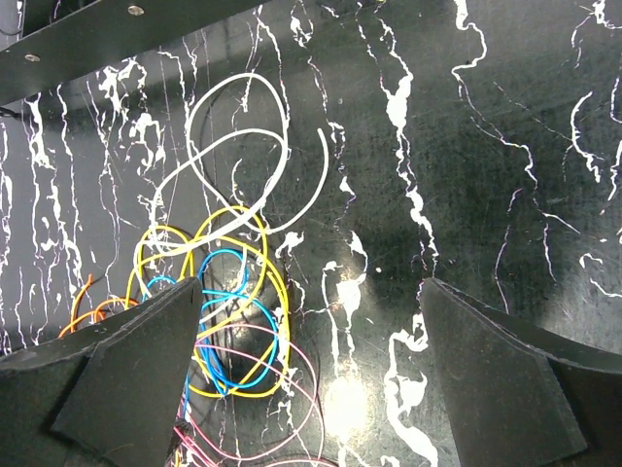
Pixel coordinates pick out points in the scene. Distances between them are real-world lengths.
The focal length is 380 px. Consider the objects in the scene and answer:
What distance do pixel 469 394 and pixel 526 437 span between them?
0.090 feet

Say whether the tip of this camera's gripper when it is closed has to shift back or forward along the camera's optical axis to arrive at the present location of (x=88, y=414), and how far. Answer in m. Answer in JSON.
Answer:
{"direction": "back", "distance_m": 0.074}

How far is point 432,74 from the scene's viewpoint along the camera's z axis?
0.647 ft

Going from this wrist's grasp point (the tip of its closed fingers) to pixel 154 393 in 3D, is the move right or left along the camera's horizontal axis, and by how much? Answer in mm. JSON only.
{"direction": "left", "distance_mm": 43}

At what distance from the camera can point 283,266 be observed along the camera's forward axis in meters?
0.236

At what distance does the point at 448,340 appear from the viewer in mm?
120

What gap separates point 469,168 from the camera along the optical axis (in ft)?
0.627

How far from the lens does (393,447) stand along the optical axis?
0.692 feet

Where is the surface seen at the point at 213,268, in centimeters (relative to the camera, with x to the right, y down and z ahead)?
(-6.9, 2.1, 25.9)

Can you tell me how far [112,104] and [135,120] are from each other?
0.030 m

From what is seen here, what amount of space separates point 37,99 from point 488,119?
0.371 meters

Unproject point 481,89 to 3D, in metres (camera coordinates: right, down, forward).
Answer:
(0.083, -0.073, 0.188)

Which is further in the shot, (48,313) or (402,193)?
(48,313)

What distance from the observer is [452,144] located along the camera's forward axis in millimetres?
194

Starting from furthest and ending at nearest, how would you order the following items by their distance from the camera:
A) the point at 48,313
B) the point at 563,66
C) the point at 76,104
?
1. the point at 48,313
2. the point at 76,104
3. the point at 563,66

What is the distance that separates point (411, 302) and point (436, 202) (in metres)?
0.054

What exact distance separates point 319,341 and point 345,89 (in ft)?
0.487

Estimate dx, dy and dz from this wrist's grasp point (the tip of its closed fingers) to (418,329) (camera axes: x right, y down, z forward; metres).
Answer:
(0.057, 0.030, 0.054)

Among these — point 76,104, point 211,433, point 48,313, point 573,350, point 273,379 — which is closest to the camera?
point 573,350

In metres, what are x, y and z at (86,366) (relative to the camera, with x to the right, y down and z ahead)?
(-0.045, 0.025, 0.074)

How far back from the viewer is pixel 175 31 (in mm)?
234

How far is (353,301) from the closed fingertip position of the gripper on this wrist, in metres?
0.075

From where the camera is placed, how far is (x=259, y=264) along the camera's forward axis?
0.244 meters

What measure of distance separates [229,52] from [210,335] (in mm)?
190

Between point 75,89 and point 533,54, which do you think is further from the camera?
point 75,89

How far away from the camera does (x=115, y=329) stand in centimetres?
9.3

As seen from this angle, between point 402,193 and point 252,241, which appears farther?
point 252,241
